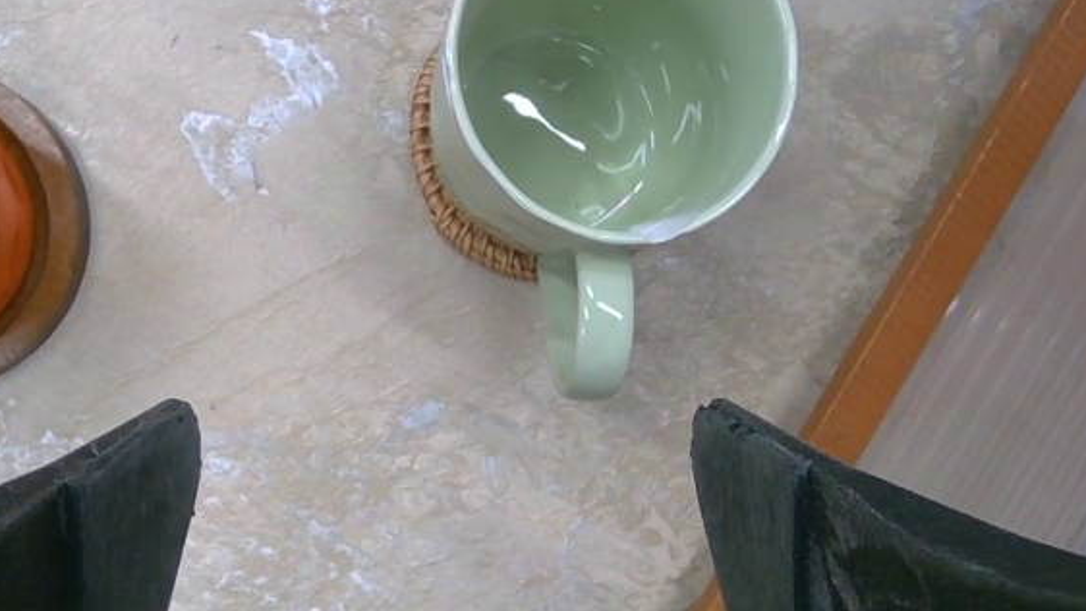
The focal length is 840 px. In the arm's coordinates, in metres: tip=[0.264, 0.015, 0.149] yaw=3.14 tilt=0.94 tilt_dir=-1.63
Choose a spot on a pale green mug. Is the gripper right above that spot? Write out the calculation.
Pale green mug: at (617, 57)
Where the gripper would land: (416, 390)
Offset right in the image ≈ 0.065 m
Offset up in the image ≈ 0.109 m
Image right, in the arm's axes = (cos(yaw), sin(yaw)) = (cos(3.14), sin(3.14)) = (-1.000, 0.002)
Image up, in the arm's axes = (-sin(yaw), cos(yaw)) = (-0.002, -1.000)
Move = offset right · image right + offset up · image up = 0.065 · (-1.000, 0.002) + 0.109 · (-0.002, -1.000) = (-0.065, -0.109) m
Goal = tip + move = (0.264, 0.015) + (-0.065, -0.109) = (0.199, -0.094) m
Distance to move = √((-0.065)² + (-0.109)²) = 0.127 m
Lined up (within 0.02 m)? 0.127 ≥ 0.02, so no
